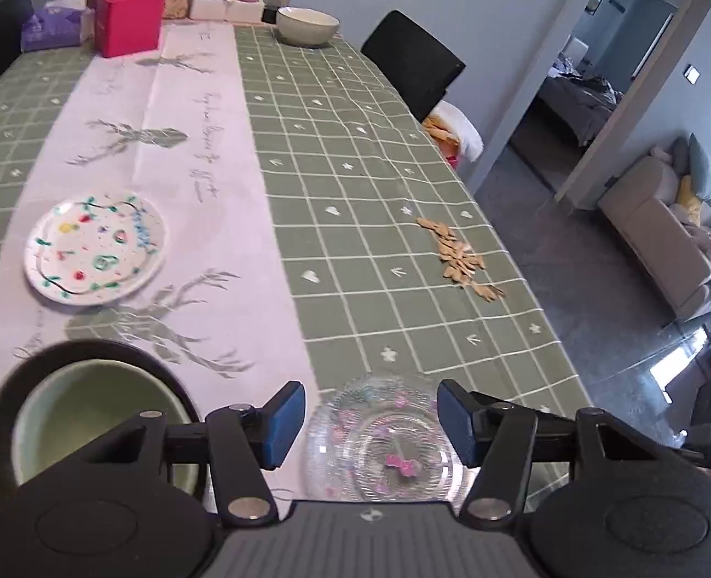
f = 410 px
Can you tell me which is farther away, the grey bowl seen at x=307, y=27 or the painted plate seen at x=96, y=250?

grey bowl

Straight-line distance, the painted plate seen at x=96, y=250 to the white runner seen at x=216, y=233? (Unit: centimeters)

12

Please report the distance between the lens and the point at x=62, y=298. (Unit: centimeters)

28

Give the depth of the white runner seen at x=216, y=233 relative to the camera. (Unit: centimeters)

38

Measure how far the grey bowl seen at x=307, y=27 and the point at x=536, y=235 are from each other. (Unit: centimeters)

170

Can you tell how far the point at x=354, y=434 is from the camera? (Unit: centimeters)

30

Depth to the point at x=181, y=157, please. (Unit: centimeters)

44

distance from camera to the point at x=520, y=312? (Unit: centimeters)

45

